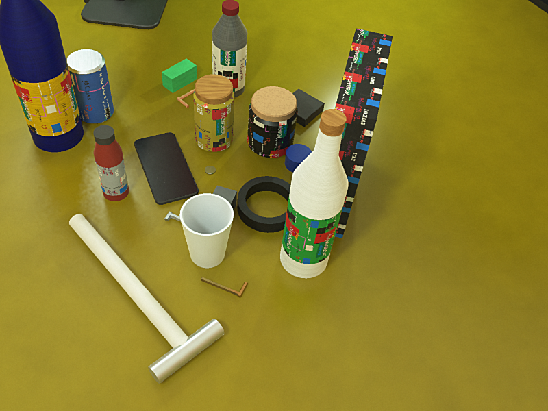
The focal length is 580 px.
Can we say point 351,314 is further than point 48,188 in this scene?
No

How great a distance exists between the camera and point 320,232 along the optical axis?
2.661ft

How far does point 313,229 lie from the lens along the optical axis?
80.4 centimetres

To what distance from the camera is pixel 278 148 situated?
1034mm

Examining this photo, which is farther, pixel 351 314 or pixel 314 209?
pixel 351 314

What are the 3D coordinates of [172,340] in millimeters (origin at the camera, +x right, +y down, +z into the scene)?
(-139, 185, 800)

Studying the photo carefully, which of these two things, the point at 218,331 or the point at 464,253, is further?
the point at 464,253

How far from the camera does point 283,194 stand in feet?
3.272

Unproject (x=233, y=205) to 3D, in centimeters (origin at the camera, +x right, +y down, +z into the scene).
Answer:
(-6.6, 0.1, 96.8)

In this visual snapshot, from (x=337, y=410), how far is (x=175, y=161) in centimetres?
49.9

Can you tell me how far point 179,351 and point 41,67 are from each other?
0.475 m

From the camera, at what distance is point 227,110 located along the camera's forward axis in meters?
0.985

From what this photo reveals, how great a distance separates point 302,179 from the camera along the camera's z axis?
758mm

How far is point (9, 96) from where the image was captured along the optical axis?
3.618ft

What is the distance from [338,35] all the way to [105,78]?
544 millimetres

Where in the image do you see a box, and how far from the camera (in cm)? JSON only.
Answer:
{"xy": [360, 107], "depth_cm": 76.3}

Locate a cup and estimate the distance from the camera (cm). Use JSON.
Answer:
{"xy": [207, 220], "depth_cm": 89.9}

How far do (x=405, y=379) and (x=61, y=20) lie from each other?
101.2 cm

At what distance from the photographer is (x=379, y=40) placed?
0.858 metres
